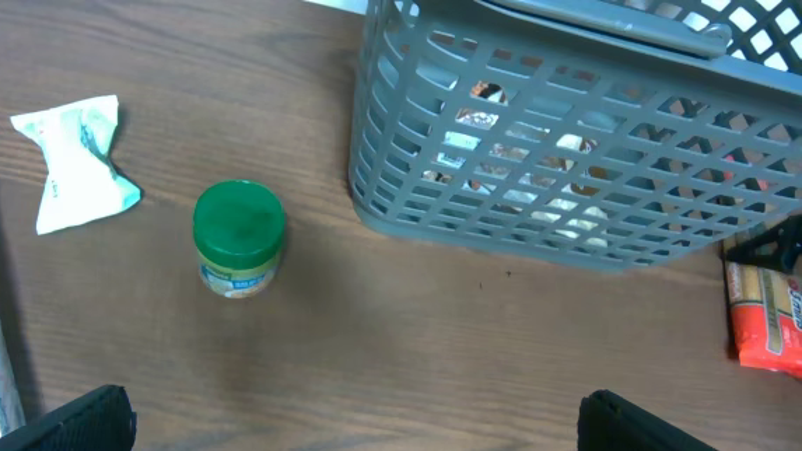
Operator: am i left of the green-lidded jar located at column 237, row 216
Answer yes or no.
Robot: No.
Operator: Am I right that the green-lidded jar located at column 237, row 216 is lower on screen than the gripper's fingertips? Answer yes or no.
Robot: No.
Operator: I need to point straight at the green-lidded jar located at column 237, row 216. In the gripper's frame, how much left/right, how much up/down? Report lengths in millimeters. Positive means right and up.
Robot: [-87, -50]
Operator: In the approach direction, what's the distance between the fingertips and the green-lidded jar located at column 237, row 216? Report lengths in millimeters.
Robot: 238
